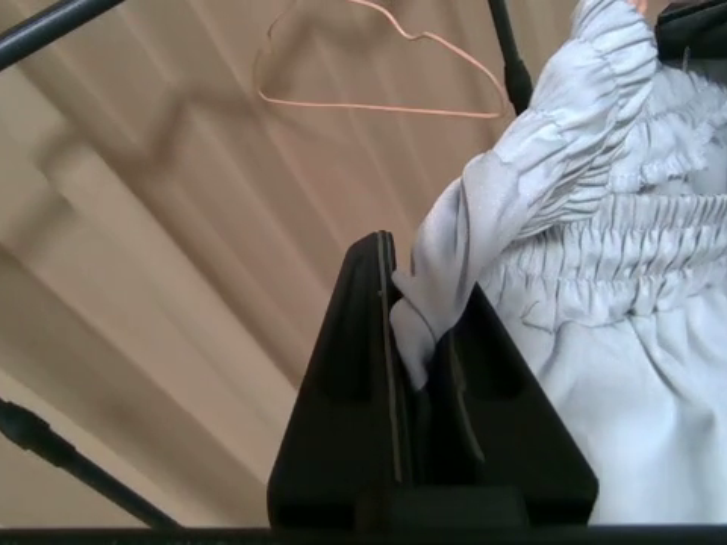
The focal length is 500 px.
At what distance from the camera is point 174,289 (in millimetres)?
695

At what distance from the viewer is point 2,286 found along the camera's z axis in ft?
2.148

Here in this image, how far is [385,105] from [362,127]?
0.057m

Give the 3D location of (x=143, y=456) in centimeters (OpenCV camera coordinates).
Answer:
(-36.9, 30.8, 82.6)

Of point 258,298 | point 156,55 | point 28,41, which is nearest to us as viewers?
point 28,41

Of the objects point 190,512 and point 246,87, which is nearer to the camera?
point 246,87

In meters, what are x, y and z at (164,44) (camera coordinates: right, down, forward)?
(-0.257, -0.295, 0.635)

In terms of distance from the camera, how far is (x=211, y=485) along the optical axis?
3.113 feet

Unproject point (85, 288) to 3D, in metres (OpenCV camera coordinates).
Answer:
(-0.404, 0.023, 0.718)

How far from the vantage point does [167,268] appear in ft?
2.212

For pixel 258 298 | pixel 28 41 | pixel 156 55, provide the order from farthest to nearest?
pixel 258 298 > pixel 156 55 > pixel 28 41

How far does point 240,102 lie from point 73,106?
0.211m

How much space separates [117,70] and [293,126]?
0.245m

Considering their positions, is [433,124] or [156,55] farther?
[433,124]

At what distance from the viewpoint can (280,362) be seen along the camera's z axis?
0.840 m

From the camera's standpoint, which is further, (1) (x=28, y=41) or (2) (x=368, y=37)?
(2) (x=368, y=37)

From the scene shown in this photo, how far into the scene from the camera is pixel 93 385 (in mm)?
757

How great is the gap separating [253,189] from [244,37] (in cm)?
21.0

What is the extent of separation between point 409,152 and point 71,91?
0.515 m

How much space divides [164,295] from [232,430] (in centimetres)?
36.3

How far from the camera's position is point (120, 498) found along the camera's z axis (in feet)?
2.043

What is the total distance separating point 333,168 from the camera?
81.3 centimetres

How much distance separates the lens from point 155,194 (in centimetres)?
70.2
